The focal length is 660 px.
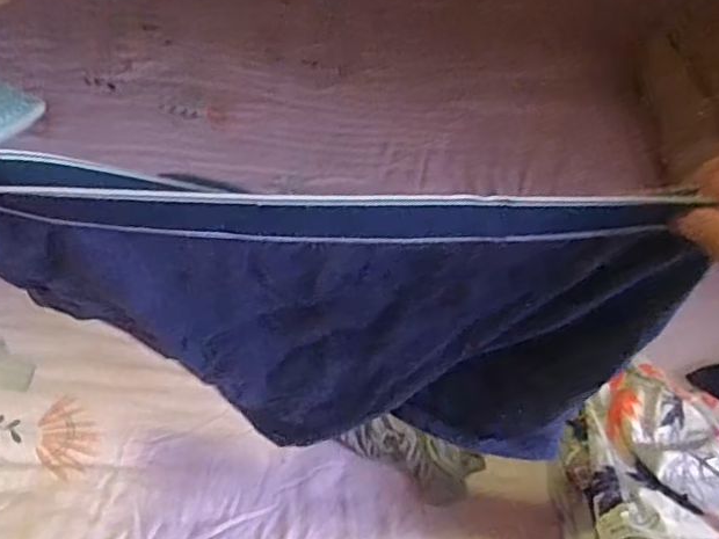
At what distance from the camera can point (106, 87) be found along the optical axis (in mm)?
1089

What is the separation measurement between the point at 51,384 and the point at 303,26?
915mm

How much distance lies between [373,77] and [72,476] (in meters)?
0.858

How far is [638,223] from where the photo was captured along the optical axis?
0.344m

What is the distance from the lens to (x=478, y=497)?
0.609m

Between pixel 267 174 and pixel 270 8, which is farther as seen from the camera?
pixel 270 8

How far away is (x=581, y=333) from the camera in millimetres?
395

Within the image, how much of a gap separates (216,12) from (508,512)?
3.683 feet

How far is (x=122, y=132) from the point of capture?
100.0cm

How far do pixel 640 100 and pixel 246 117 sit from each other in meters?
0.679

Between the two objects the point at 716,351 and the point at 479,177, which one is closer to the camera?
the point at 716,351

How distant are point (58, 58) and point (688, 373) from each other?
1129 mm

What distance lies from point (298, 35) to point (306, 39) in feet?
0.062

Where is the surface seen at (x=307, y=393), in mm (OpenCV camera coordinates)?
(-34, 80, 439)

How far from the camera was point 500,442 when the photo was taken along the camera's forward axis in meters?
0.465

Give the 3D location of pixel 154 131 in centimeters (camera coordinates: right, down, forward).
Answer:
(-32.2, -21.8, 101.7)

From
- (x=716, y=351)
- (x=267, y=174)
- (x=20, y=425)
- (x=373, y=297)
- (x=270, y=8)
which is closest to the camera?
(x=373, y=297)

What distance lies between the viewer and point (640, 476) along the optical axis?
543 millimetres

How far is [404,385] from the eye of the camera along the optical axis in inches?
16.65

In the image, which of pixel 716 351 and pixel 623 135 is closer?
pixel 716 351

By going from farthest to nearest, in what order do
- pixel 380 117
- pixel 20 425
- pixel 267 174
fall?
pixel 380 117 → pixel 267 174 → pixel 20 425

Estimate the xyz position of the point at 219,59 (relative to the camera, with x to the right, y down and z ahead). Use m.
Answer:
(-0.258, -0.387, 1.185)

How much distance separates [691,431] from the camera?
57.5cm
